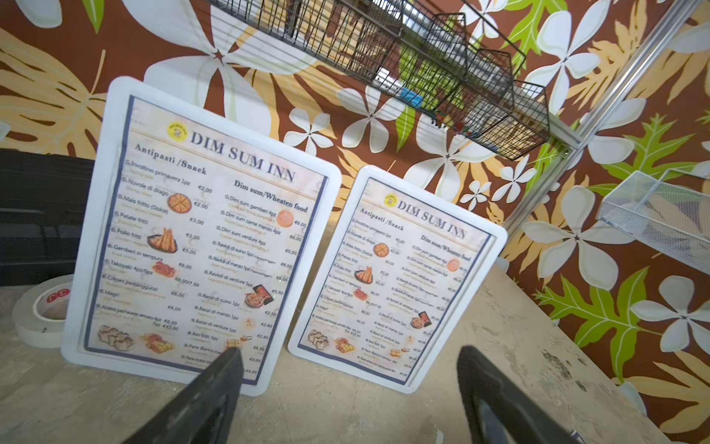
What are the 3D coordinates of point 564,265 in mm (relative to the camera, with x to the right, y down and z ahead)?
(595, 120, 697)

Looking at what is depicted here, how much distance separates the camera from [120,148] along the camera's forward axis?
0.548 feet

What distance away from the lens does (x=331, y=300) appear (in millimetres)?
278

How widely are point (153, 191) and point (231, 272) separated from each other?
0.080 m

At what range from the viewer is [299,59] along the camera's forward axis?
0.413 meters

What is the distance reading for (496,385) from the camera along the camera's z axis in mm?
73

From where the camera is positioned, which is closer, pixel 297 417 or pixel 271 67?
pixel 297 417

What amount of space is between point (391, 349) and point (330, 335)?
0.244 feet

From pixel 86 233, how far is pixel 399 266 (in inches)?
10.15

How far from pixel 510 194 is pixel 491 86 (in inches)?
14.59

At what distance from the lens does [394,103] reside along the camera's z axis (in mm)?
499

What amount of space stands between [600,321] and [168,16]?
103.7 cm

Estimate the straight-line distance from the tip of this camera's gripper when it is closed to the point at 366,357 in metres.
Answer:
0.226

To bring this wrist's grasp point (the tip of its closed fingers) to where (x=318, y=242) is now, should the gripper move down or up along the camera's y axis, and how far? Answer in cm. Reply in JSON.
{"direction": "up", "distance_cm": 3.2}

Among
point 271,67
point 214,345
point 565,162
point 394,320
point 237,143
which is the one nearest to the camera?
point 237,143

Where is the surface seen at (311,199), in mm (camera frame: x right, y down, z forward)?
(-35, -16, 208)

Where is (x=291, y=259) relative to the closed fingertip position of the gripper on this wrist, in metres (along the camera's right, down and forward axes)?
(-0.054, -0.017, 0.122)

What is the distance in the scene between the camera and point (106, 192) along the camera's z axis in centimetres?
17.1

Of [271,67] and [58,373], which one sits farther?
[271,67]

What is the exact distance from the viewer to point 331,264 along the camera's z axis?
266 millimetres

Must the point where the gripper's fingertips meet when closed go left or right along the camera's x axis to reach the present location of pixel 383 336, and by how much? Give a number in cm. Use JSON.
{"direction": "right", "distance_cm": 3.5}

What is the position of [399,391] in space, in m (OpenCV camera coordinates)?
(0.058, 0.201, 0.310)

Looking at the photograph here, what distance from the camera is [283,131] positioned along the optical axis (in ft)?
1.528

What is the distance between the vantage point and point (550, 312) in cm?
71.1

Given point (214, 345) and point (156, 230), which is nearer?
point (156, 230)

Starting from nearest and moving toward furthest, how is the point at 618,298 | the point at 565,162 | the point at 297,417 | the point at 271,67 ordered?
1. the point at 297,417
2. the point at 271,67
3. the point at 618,298
4. the point at 565,162

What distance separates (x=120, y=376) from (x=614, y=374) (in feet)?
3.006
